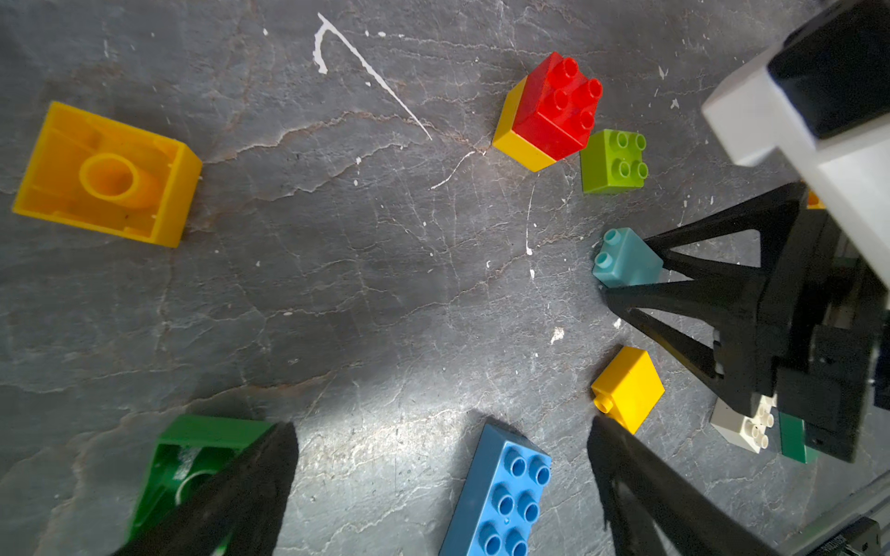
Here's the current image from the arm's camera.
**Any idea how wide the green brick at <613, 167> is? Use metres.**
0.036 m

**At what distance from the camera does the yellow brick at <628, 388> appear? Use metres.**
0.186 m

